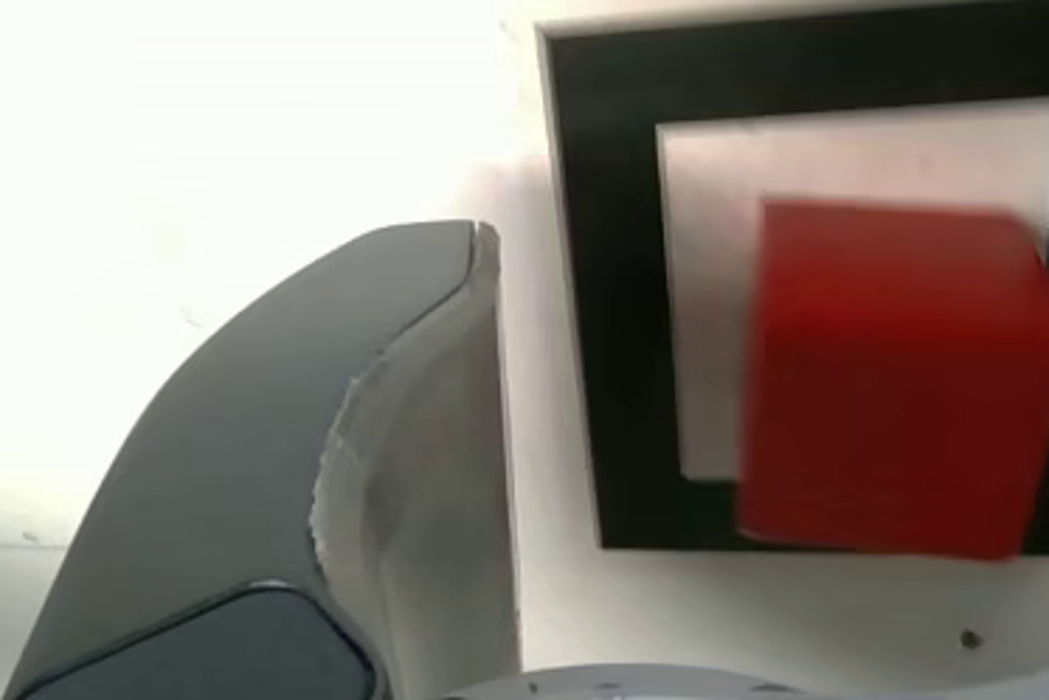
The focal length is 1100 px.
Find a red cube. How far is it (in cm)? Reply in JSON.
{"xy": [909, 355], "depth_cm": 14.8}
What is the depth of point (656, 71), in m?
0.176
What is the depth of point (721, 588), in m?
0.225
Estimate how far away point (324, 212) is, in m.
0.201
